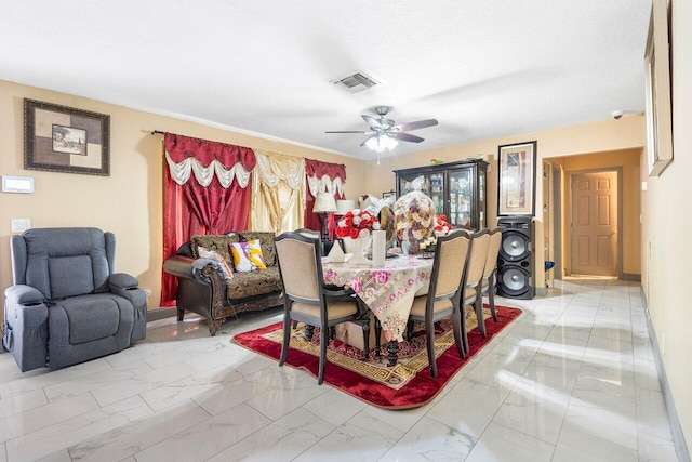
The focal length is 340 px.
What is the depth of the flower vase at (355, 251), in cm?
277.9
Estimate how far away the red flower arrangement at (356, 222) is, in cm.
275.8
